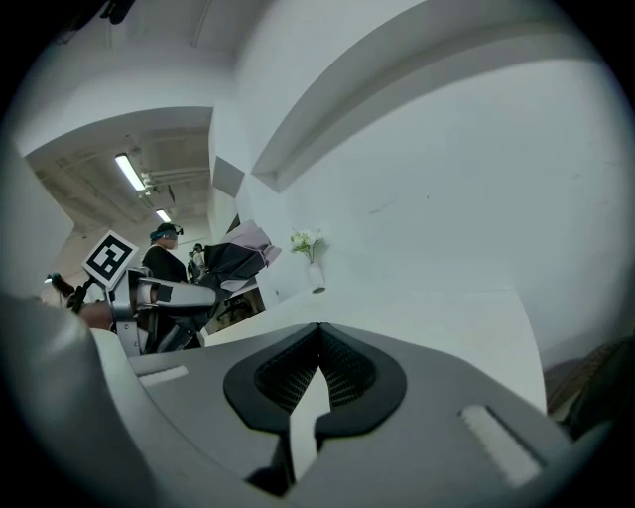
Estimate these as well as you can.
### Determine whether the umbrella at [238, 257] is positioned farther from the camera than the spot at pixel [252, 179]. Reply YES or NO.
NO

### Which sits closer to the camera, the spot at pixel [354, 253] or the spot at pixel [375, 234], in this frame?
the spot at pixel [375, 234]

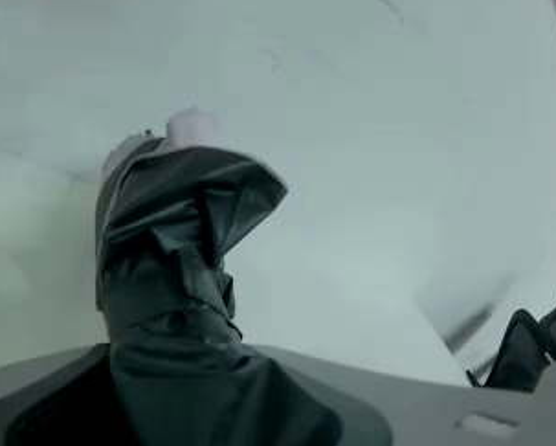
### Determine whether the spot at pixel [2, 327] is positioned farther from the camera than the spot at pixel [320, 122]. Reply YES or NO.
NO

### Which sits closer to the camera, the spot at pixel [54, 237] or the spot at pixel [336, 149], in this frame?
the spot at pixel [54, 237]

